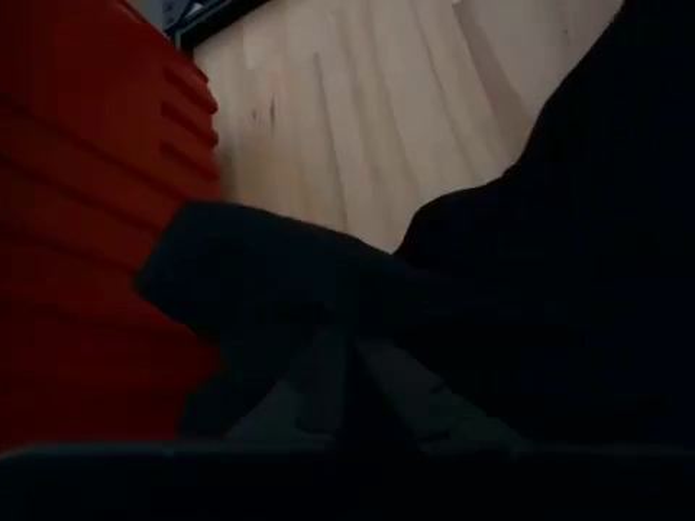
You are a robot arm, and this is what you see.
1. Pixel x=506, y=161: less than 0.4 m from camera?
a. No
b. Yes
b
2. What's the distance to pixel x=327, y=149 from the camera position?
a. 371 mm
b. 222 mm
a
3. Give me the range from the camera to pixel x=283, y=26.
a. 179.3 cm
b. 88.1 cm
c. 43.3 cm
c
